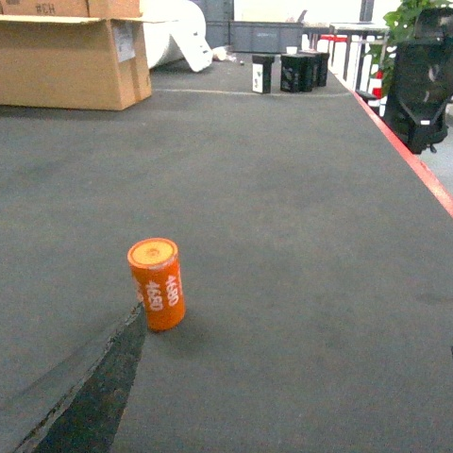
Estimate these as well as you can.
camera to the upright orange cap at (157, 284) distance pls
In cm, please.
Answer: approximately 34.4cm
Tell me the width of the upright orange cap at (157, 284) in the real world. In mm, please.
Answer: approximately 41mm
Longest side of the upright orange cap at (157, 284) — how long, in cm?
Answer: approximately 9.1cm
